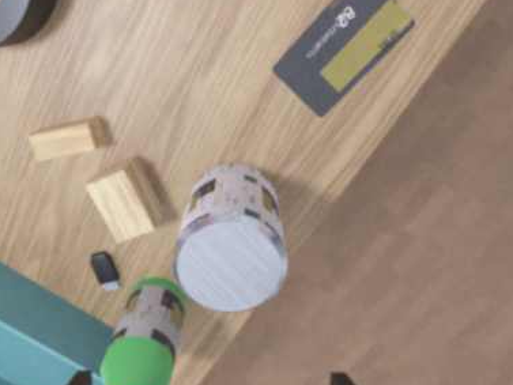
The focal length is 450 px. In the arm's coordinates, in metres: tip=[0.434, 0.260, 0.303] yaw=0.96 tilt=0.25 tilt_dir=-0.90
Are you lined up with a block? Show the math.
Block: pixel (125, 199)
Where the gripper would land: (233, 132)
Gap right in the picture ≈ -0.081 m
Gap up in the picture ≈ -0.042 m
Picture right, in the arm's axes = (cos(yaw), sin(yaw)) = (cos(0.96), sin(0.96)) = (0.574, 0.819)
Picture up, in the arm's axes = (-sin(yaw), cos(yaw)) = (-0.819, 0.574)
Move = gap right × picture right + gap up × picture up = -0.081 × (0.574, 0.819) + (-0.042) × (-0.819, 0.574) = (-0.012, -0.090) m
New position = tip + move = (0.434, 0.260) + (-0.012, -0.090) = (0.422, 0.170) m
Length of the move = √((-0.012)² + (-0.090)²) = 0.091 m
Lined up (within 0.02 m)? 0.091 ≥ 0.02, so no
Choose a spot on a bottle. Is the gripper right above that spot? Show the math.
Bottle: pixel (142, 354)
Where the gripper would land: (233, 132)
Gap right in the picture ≈ -0.062 m
Gap up in the picture ≈ -0.140 m
Picture right, in the arm's axes = (cos(yaw), sin(yaw)) = (cos(0.96), sin(0.96)) = (0.574, 0.819)
Picture up, in the arm's axes = (-sin(yaw), cos(yaw)) = (-0.819, 0.574)
Move = gap right × picture right + gap up × picture up = -0.062 × (0.574, 0.819) + (-0.140) × (-0.819, 0.574) = (0.079, -0.131) m
New position = tip + move = (0.434, 0.260) + (0.079, -0.131) = (0.513, 0.129) m
Length of the move = √(0.079² + (-0.131)²) = 0.153 m
Lined up (within 0.02 m)? 0.153 ≥ 0.02, so no
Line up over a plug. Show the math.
Plug: pixel (105, 270)
Where the gripper would land: (233, 132)
Gap right in the picture ≈ -0.115 m
Gap up in the picture ≈ -0.125 m
Picture right, in the arm's axes = (cos(yaw), sin(yaw)) = (cos(0.96), sin(0.96)) = (0.574, 0.819)
Picture up, in the arm's axes = (-sin(yaw), cos(yaw)) = (-0.819, 0.574)
Move = gap right × picture right + gap up × picture up = -0.115 × (0.574, 0.819) + (-0.125) × (-0.819, 0.574) = (0.036, -0.166) m
New position = tip + move = (0.434, 0.260) + (0.036, -0.166) = (0.470, 0.094) m
Length of the move = √(0.036² + (-0.166)²) = 0.170 m
Lined up already (within 0.02 m)? 0.170 ≥ 0.02, so no
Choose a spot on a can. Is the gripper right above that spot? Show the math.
Can: pixel (230, 241)
Where the gripper would land: (233, 132)
Gap right in the picture ≈ 0.001 m
Gap up in the picture ≈ -0.040 m
Picture right, in the arm's axes = (cos(yaw), sin(yaw)) = (cos(0.96), sin(0.96)) = (0.574, 0.819)
Picture up, in the arm's axes = (-sin(yaw), cos(yaw)) = (-0.819, 0.574)
Move = gap right × picture right + gap up × picture up = 0.001 × (0.574, 0.819) + (-0.040) × (-0.819, 0.574) = (0.033, -0.022) m
New position = tip + move = (0.434, 0.260) + (0.033, -0.022) = (0.467, 0.238) m
Length of the move = √(0.033² + (-0.022)²) = 0.040 m
Lined up (within 0.02 m)? 0.040 ≥ 0.02, so no
